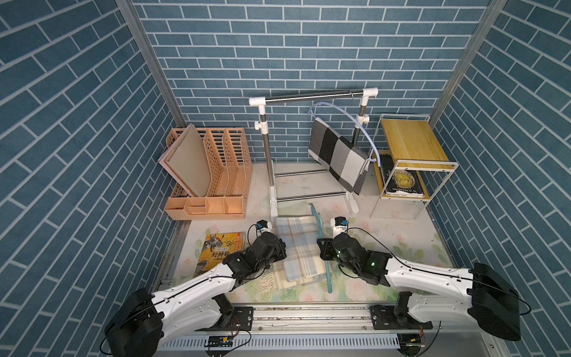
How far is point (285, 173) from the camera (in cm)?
117.5
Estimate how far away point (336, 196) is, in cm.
105.8
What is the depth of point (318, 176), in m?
1.170
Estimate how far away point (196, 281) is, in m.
0.508
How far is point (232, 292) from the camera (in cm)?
79.6
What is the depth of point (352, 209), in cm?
99.3
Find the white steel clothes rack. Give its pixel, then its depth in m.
(273, 198), 1.032 m
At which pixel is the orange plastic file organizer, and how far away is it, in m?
(229, 174), 1.042 m
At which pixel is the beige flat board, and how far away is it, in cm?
(189, 165), 103.6 cm
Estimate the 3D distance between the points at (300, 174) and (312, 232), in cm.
36.2
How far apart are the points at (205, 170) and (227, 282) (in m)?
0.632
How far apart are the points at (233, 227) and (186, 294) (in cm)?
50.6
